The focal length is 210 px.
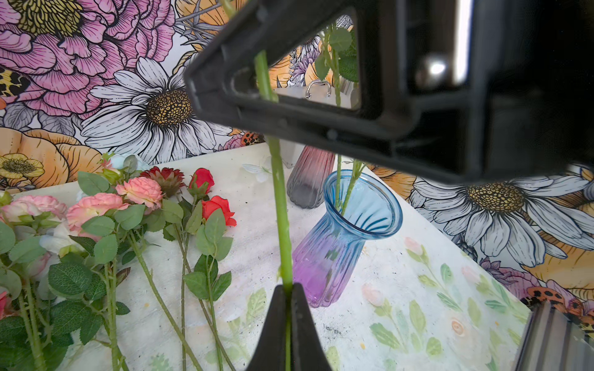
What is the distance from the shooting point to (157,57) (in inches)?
16.27

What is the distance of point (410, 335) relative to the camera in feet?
1.20

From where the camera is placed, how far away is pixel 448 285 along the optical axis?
45.3cm

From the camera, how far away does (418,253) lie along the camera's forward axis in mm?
496

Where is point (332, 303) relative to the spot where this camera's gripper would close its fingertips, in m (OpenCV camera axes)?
(0.070, 0.144, 0.255)

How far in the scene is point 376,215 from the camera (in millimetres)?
269

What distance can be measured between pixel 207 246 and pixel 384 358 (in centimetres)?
34.2

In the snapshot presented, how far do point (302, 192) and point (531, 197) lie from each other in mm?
504

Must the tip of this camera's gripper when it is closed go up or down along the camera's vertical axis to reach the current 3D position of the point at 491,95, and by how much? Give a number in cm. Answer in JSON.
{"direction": "up", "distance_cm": 6.8}

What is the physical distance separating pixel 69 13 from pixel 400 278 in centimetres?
72.8

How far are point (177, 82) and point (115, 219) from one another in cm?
29.2

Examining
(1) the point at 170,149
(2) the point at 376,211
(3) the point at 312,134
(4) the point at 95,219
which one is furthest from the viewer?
(1) the point at 170,149

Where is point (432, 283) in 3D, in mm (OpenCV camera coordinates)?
(305, 209, 448)

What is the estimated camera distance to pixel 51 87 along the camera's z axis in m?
0.35

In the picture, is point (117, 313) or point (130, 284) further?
point (130, 284)

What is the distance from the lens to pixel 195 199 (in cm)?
44.4

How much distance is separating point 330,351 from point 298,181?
0.31m

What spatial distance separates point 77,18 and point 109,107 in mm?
139

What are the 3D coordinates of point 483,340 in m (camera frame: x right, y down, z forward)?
(0.359, 0.281, 0.387)

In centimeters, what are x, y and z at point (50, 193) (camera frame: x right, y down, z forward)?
(-47.8, 2.5, 41.3)

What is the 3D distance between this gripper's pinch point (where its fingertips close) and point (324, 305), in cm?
30.0

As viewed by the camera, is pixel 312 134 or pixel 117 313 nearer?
pixel 312 134

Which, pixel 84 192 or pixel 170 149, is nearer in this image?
pixel 84 192

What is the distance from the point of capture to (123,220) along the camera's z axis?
331 millimetres

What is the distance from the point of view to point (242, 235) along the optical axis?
43.3 centimetres

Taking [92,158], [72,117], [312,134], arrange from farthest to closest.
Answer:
[92,158] > [72,117] > [312,134]

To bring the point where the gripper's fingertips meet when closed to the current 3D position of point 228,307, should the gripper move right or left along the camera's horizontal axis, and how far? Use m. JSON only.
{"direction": "left", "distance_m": 0.101}
